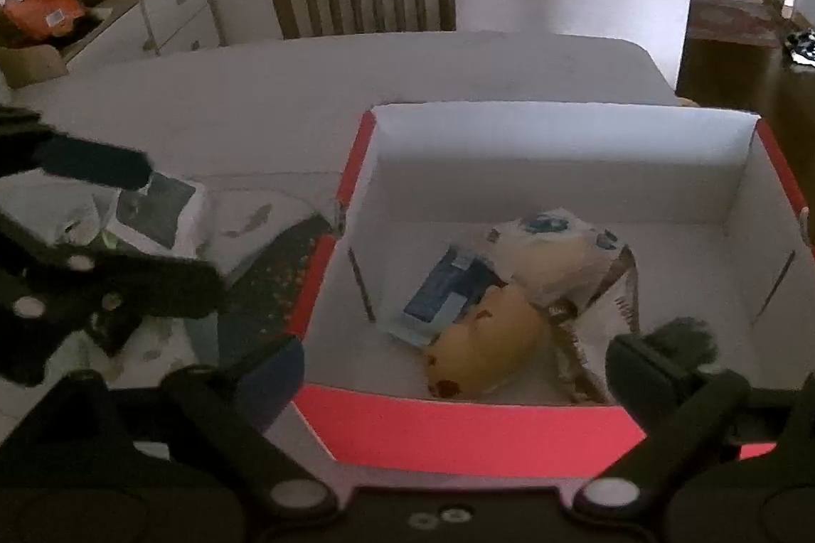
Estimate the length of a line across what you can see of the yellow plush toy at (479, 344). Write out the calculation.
True size ≈ 4.5 cm
Endpoints: (457, 321), (511, 379)
Size in the image = √((511 − 457)² + (379 − 321)²) = 79 px
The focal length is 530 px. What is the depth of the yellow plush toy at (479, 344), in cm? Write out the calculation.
Depth = focal length × true size / size in the image = 530 × 4.5 / 79 = 30.2 cm
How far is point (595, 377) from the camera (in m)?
0.27
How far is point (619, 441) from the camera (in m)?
0.22
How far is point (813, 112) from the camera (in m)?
1.78
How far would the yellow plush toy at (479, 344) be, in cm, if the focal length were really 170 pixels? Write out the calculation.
Depth = focal length × true size / size in the image = 170 × 4.5 / 79 = 9.7 cm
